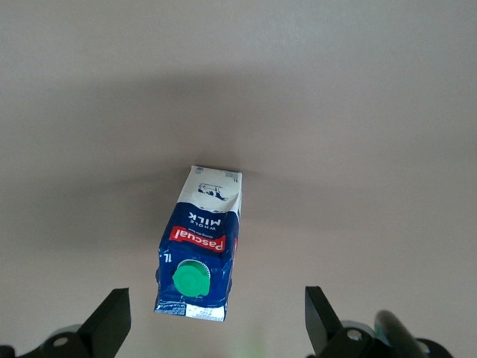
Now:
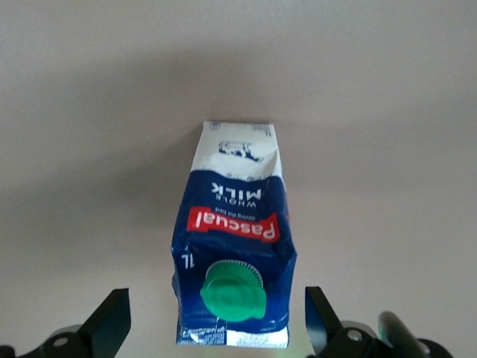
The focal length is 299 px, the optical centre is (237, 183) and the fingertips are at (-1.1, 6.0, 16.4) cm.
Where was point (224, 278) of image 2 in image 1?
[187, 270]
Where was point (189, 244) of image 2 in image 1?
[169, 248]
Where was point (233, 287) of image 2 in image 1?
[192, 275]
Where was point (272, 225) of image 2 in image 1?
[222, 242]
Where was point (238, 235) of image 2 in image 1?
[200, 246]
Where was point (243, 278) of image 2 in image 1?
[199, 271]
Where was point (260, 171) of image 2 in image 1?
[223, 207]
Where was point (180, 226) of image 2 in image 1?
[165, 237]
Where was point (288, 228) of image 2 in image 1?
[230, 245]
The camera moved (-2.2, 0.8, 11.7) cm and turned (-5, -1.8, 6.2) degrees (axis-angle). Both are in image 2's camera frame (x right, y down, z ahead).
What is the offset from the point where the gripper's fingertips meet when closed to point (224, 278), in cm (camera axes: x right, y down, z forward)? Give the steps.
Match in image 1: (187, 270)
Lens distortion: small
Corrected for the turn = (187, 270) rotated by (5, 1.8, -6.2) degrees = (206, 246)
Shift in y = 246 − 278 = -32 px
Pixels from centre = 246 − 183 = 63 px
Depth = (focal length × move down − pixels from centre × move ahead) / shift = (299 × 0.8 − 63 × 11.7) / (-32) = (239.2 − 737.1) / (-32) = -497.9 / (-32) = 15.6 cm
Right of the camera = (x − centre x) × depth / focal length = (224 − 237) × 15.6 / 299 = -0.7 cm
Down from the camera = (y − centre y) × depth / focal length = (278 − 183) × 15.6 / 299 = 5.0 cm
From the fingertips = (right, down, depth) − fingertips = (-0.7, 5.0, 15.6) − (-1.1, 6.0, 16.4) = (0.4, -1.0, -0.8) cm
Between the fingers? maybe
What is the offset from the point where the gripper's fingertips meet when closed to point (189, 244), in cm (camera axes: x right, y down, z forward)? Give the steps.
Match in image 1: (169, 248)
Lens distortion: small
Corrected for the turn = (169, 248) rotated by (5, 1.8, -6.2) degrees = (186, 227)
Shift in y = 227 − 244 = -17 px
Pixels from centre = 227 − 183 = 44 px
Depth = (focal length × move down − pixels from centre × move ahead) / shift = (299 × 0.8 − 44 × 11.7) / (-17) = (239.2 − 514.8) / (-17) = -275.6 / (-17) = 16.2 cm
Right of the camera = (x − centre x) × depth / focal length = (189 − 237) × 16.2 / 299 = -2.6 cm
Down from the camera = (y − centre y) × depth / focal length = (244 − 183) × 16.2 / 299 = 3.3 cm
From the fingertips = (right, down, depth) − fingertips = (-2.6, 3.3, 16.2) − (-1.1, 6.0, 16.4) = (-1.5, -2.7, -0.2) cm
Between the fingers? no
